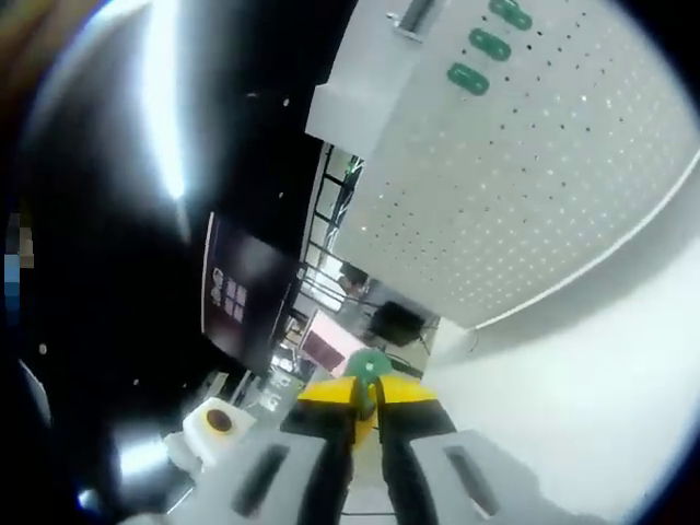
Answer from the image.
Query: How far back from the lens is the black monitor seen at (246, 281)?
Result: 63 centimeters
